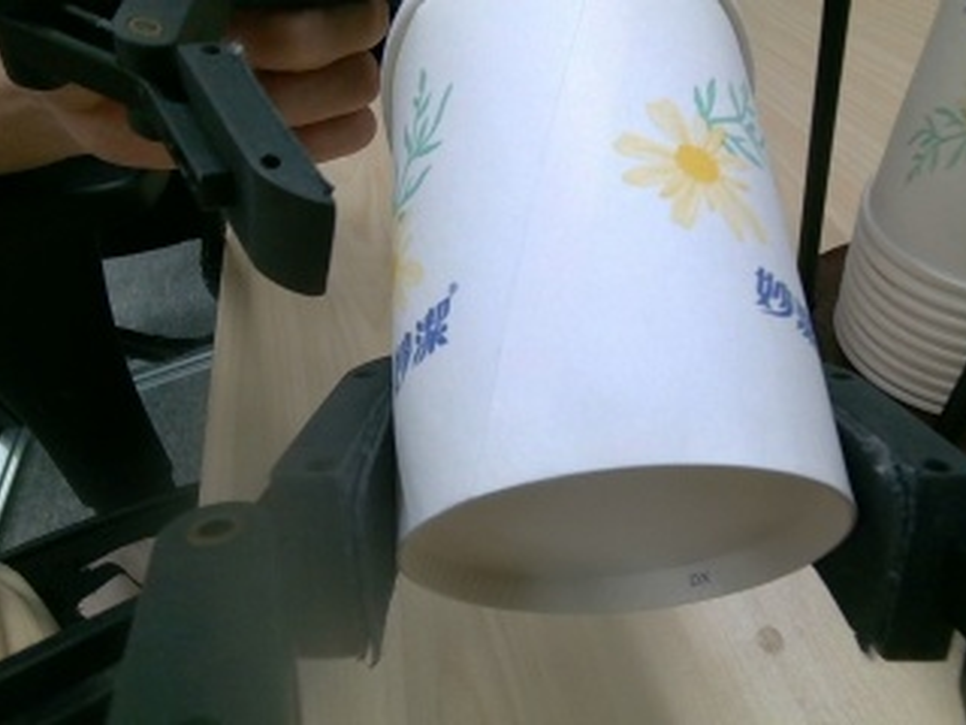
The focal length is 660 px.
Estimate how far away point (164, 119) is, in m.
0.11
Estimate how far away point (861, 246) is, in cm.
18.4
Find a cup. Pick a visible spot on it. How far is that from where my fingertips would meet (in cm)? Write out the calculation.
Where the fingertips would meet: pixel (587, 399), depth ≈ 11.2 cm
Cup: pixel (620, 445), depth ≈ 5.4 cm
Forward = object depth - fingertip depth = 5.4 - 11.2 = -5.8 cm
Right of the fingertips ≈ -0.2 cm
Down from the fingertips ≈ 0.0 cm
Total distance = √(forward² + right² + down²) = √((-5.8)² + (-0.2)² + 0.0²) = 5.8 cm
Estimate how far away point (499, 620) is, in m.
0.18
